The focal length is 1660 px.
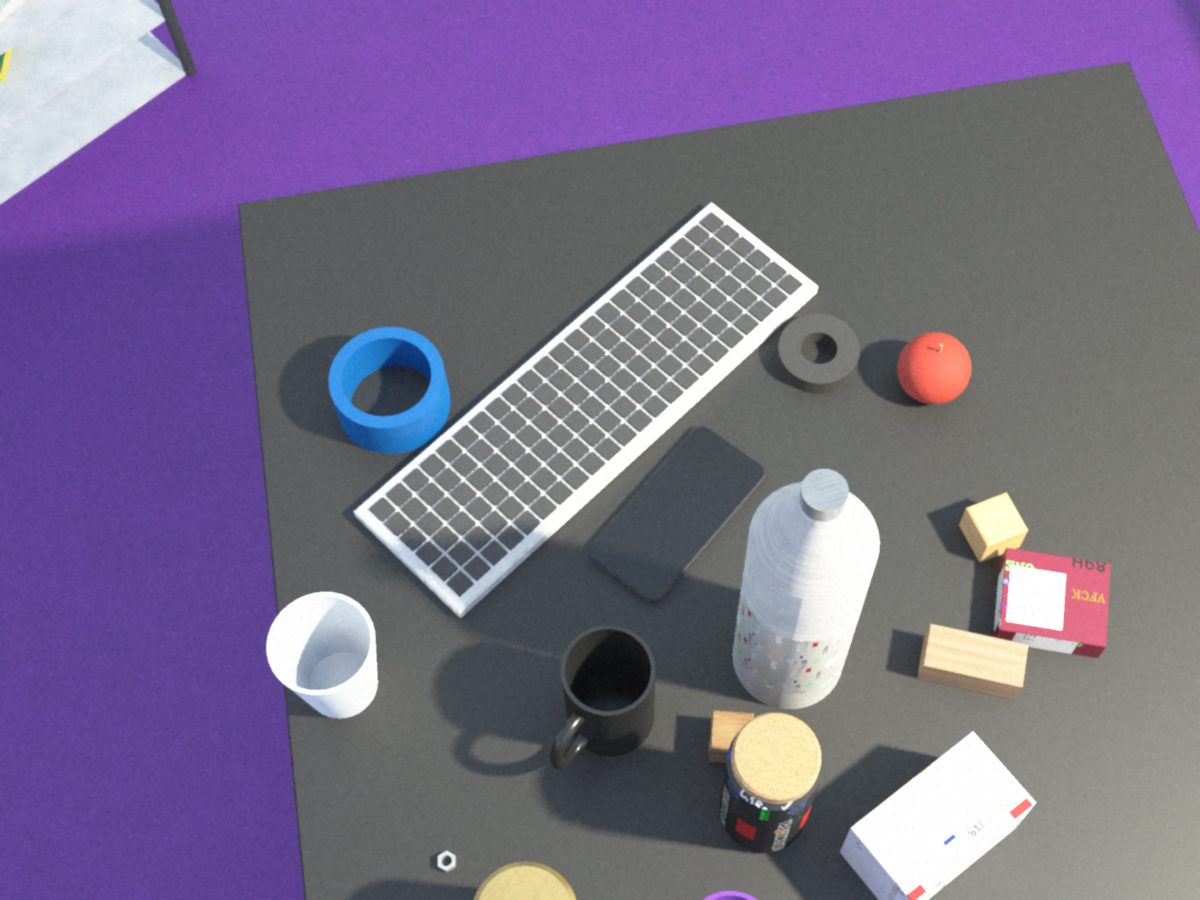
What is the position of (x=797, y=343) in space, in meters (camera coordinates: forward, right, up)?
(1.434, 0.171, 0.092)

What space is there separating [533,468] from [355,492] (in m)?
0.153

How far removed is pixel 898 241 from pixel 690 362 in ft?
0.769

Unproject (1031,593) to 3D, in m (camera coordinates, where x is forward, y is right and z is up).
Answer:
(1.316, 0.343, -0.114)

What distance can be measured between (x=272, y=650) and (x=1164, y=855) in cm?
68.9

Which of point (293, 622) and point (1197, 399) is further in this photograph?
point (1197, 399)

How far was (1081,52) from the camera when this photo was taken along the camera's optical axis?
2696 millimetres

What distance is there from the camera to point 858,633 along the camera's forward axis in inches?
52.49

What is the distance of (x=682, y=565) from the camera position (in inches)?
53.34

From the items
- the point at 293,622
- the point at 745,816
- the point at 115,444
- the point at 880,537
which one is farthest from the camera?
the point at 115,444

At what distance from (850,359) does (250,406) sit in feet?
4.095

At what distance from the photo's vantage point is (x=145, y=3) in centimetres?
261.4

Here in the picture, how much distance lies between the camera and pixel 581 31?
8.994ft

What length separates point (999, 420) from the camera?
4.649 ft

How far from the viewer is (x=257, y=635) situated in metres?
2.276

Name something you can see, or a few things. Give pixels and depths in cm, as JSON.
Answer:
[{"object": "keyboard", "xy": [583, 408], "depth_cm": 141.3}, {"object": "cup", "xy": [326, 653], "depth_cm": 132.7}]

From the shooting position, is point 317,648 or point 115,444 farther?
point 115,444

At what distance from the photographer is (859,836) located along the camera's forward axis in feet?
3.884
